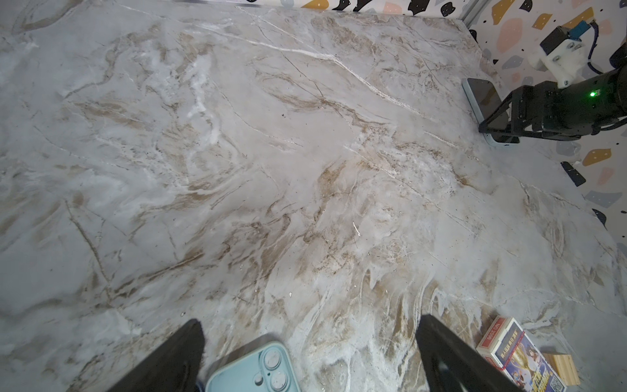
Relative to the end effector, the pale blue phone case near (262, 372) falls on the left.
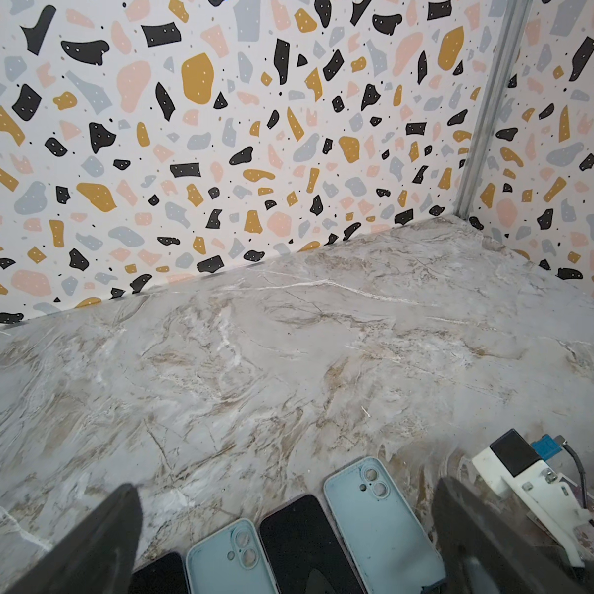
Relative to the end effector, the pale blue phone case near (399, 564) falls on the right.
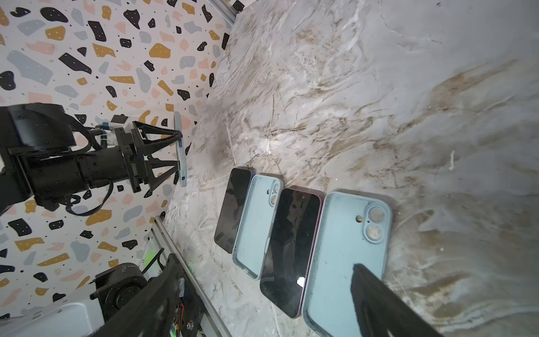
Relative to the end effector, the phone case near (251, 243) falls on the left.
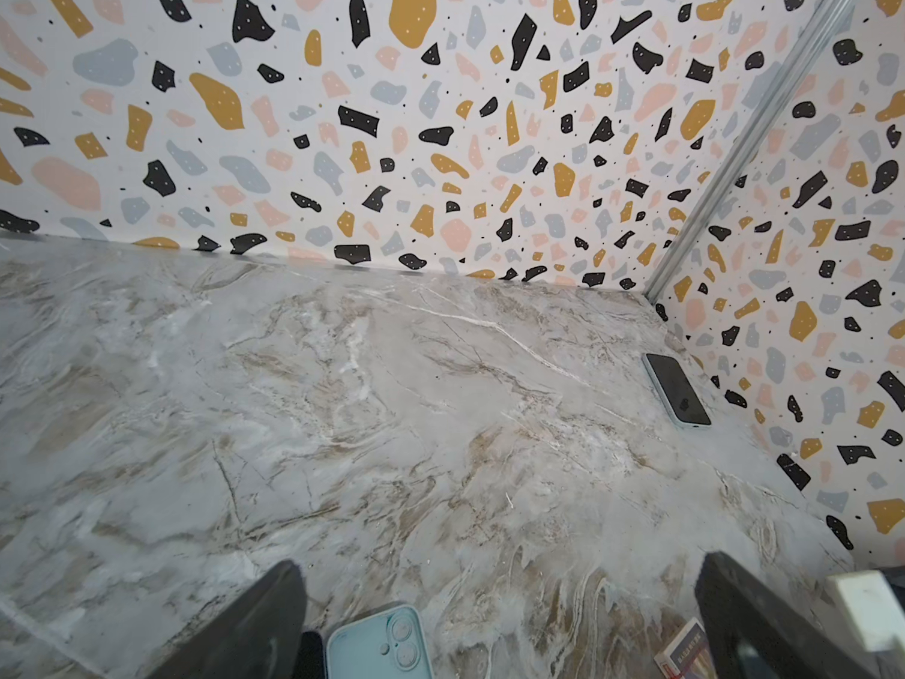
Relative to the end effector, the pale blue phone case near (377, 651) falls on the left.
